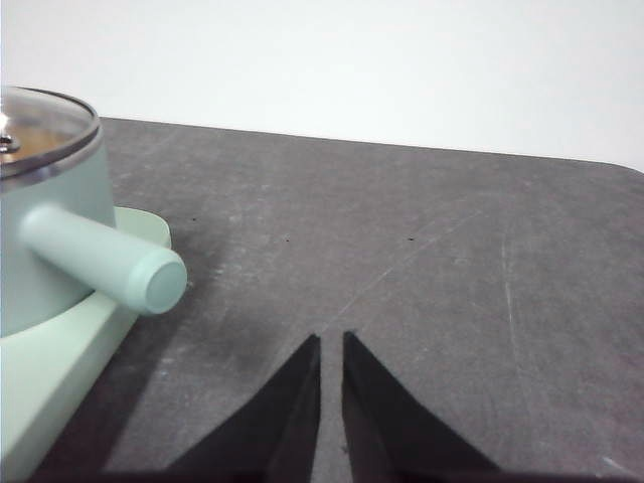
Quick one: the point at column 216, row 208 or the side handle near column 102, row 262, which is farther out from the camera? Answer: The point at column 216, row 208.
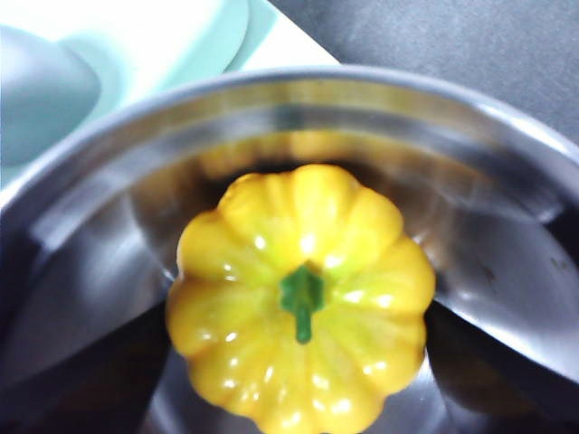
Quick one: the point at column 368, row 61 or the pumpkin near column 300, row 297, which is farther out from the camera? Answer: The point at column 368, row 61.
